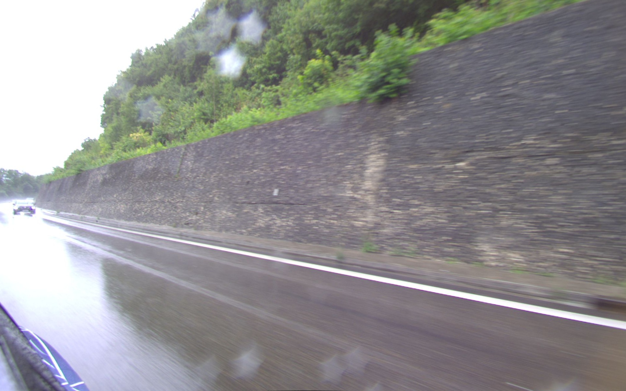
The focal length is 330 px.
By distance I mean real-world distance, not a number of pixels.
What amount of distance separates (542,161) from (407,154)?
2716 millimetres

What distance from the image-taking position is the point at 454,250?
6518 millimetres

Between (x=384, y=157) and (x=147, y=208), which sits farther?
(x=147, y=208)

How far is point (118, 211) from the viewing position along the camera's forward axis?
21.2 metres

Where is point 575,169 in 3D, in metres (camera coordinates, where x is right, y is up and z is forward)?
(4.59, 0.42, 5.59)

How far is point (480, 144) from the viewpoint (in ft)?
22.2

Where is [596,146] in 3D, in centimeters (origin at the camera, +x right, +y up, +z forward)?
(486, 78, 548)

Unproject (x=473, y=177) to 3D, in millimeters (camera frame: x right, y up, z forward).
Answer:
(3417, 343, 6716)

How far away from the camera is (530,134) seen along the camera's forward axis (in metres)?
6.15

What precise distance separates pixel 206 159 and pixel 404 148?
9717 millimetres

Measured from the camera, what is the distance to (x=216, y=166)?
1396cm

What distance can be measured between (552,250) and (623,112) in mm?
2470

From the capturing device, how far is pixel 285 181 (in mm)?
10649

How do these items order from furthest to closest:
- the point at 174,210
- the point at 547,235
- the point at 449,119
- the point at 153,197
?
the point at 153,197 → the point at 174,210 → the point at 449,119 → the point at 547,235

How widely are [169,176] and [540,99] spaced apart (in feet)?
52.1

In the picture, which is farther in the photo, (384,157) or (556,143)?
(384,157)

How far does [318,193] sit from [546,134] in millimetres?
5478

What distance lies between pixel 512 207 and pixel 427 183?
1.77 m

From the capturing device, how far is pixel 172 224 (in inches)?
596

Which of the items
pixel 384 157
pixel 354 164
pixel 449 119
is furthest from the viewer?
pixel 354 164

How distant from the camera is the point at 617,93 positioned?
5.46 m

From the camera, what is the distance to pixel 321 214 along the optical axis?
915cm
